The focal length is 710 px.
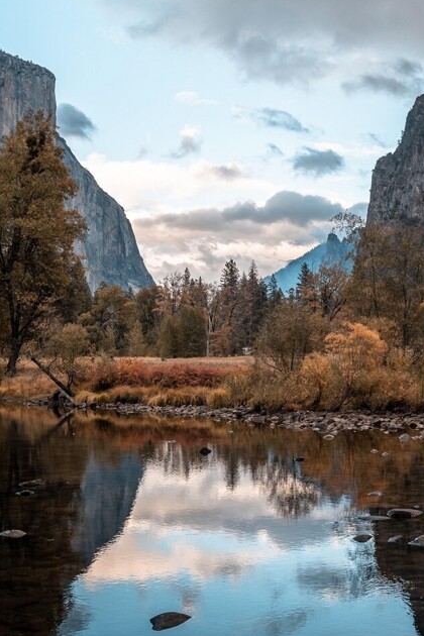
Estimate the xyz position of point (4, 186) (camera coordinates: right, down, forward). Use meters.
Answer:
(-12.87, -8.20, 44.33)

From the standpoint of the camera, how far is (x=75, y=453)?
2122 centimetres

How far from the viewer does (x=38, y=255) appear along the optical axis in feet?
153

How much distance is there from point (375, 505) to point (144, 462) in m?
7.95

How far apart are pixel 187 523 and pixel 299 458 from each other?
7.90 m

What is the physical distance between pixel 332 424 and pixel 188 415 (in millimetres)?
9452

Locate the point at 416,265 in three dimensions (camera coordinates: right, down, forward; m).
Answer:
(14.40, -3.72, 49.18)

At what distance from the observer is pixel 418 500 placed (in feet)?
45.8

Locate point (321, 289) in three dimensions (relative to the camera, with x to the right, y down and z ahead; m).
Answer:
(11.31, -2.96, 72.47)

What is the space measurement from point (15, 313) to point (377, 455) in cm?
3248

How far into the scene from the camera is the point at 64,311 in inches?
3141

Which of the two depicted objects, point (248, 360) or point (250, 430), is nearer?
point (250, 430)

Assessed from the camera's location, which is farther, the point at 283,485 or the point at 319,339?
the point at 319,339

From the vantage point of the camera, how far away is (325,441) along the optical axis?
954 inches

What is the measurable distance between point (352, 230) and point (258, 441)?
114ft

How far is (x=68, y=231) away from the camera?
4657 centimetres

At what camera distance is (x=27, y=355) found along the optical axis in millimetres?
50562

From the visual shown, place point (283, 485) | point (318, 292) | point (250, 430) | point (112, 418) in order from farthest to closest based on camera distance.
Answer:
1. point (318, 292)
2. point (112, 418)
3. point (250, 430)
4. point (283, 485)

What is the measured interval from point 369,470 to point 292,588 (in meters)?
9.10

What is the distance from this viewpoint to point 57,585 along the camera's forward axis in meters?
9.13

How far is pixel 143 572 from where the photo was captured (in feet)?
32.3

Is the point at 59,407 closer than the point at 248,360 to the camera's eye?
Yes

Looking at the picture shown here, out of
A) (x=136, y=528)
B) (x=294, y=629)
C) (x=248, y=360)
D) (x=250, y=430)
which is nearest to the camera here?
(x=294, y=629)
